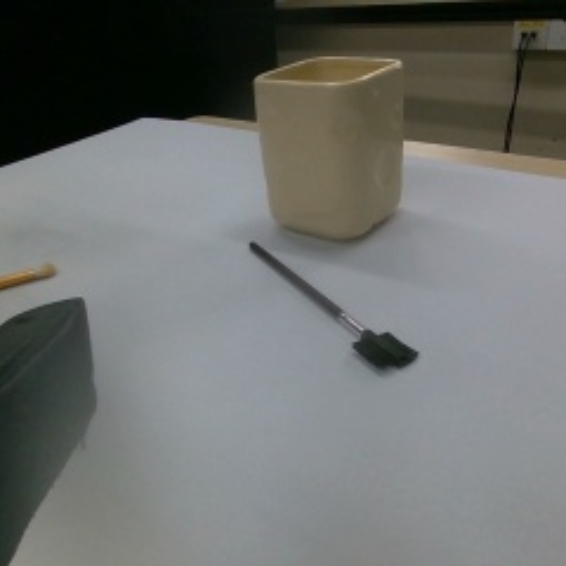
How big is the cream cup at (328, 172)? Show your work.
Physical size ~ 13.6 cm
Endpoints: (328, 57), (328, 237)
Size in pixels = 237 - 57 = 180 px
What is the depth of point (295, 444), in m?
0.217
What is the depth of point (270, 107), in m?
0.335
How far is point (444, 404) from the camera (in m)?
0.227
